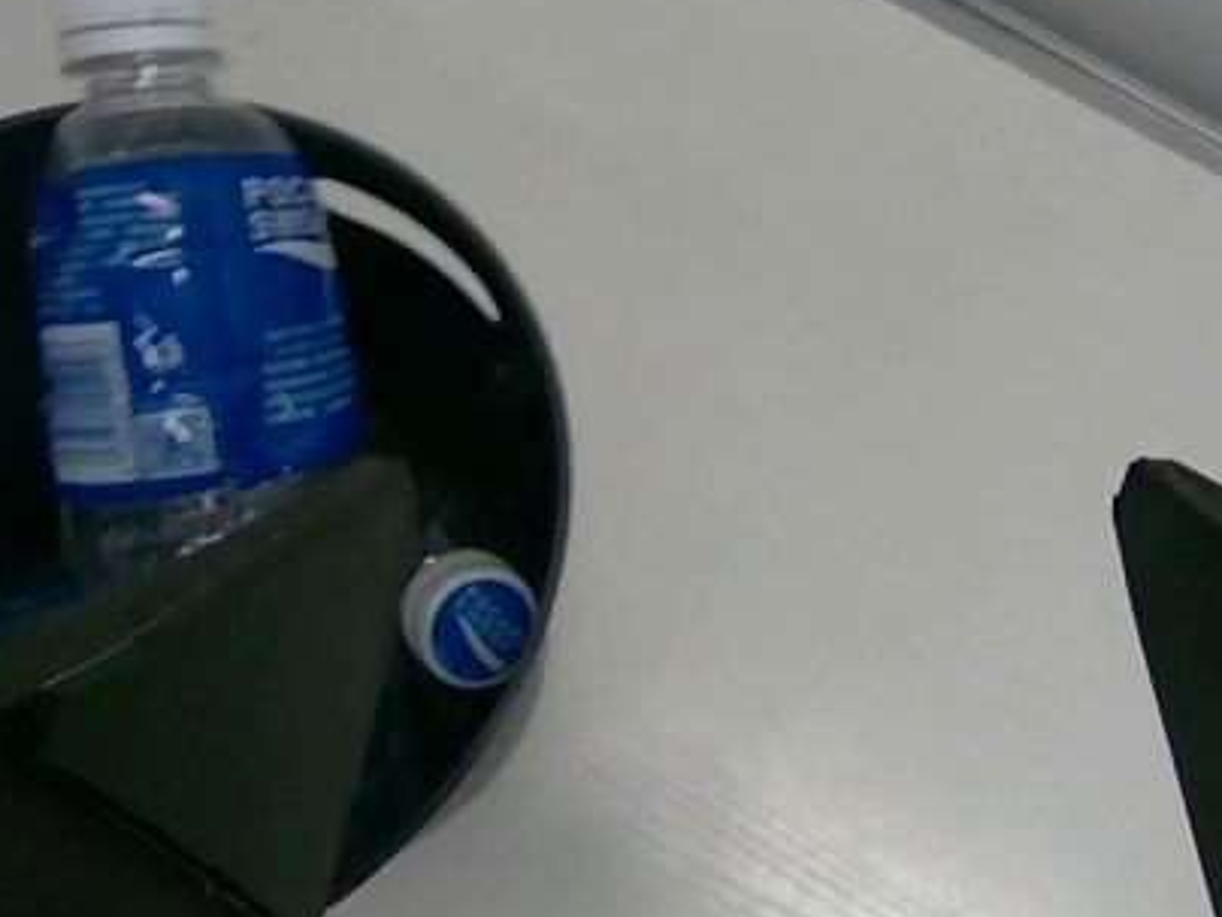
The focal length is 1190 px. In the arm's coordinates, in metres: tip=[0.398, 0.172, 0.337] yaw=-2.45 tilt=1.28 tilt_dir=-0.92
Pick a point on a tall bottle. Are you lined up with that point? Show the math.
Tall bottle: at (173, 298)
Where the gripper would land if lowered vertically: (660, 733)
Gap right in the picture ≈ -0.109 m
Gap up in the picture ≈ 0.061 m
Picture right, in the arm's axes = (cos(yaw), sin(yaw)) = (cos(-2.45), sin(-2.45)) = (-0.770, -0.638)
Picture up, in the arm's axes = (-sin(yaw), cos(yaw)) = (0.638, -0.770)
Move = gap right × picture right + gap up × picture up = -0.109 × (-0.770, -0.638) + 0.061 × (0.638, -0.770) = (0.123, 0.023) m
New position = tip + move = (0.398, 0.172) + (0.123, 0.023) = (0.521, 0.195) m
Length of the move = √(0.123² + 0.023²) = 0.125 m
Lined up (within 0.02 m)? 0.125 ≥ 0.02, so no
